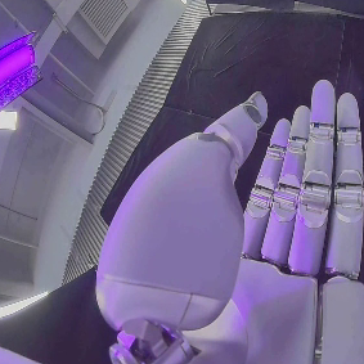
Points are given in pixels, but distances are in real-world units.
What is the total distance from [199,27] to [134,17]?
4.289 feet

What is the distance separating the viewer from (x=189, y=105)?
1.012 m

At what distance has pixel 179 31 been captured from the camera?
1383 millimetres

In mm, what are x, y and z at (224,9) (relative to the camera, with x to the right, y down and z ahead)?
(287, -1121, 1103)

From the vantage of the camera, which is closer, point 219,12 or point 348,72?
point 348,72

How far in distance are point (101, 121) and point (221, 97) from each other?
1.300 metres

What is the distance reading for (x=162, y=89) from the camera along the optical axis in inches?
49.29

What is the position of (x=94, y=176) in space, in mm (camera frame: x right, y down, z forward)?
(-763, -21, 1455)

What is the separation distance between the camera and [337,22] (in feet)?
1.880

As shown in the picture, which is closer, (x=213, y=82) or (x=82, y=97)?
(x=213, y=82)

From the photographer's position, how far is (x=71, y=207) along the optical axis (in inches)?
60.85

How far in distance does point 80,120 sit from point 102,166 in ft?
2.345

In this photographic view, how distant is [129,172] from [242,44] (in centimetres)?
97.5

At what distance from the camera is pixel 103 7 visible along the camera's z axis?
1.537 m

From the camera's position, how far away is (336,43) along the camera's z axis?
56.3 centimetres

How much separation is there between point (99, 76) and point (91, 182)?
107.4cm

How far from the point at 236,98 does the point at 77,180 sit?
154.7cm

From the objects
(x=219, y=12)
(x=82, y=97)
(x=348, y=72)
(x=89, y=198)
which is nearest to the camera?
(x=348, y=72)

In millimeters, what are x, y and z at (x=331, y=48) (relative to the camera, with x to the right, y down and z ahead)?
(775, -576, 579)

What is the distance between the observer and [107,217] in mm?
1099

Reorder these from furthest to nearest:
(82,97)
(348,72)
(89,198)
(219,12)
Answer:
(82,97), (89,198), (219,12), (348,72)

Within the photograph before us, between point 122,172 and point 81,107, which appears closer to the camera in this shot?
point 122,172

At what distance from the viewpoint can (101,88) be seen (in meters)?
1.809
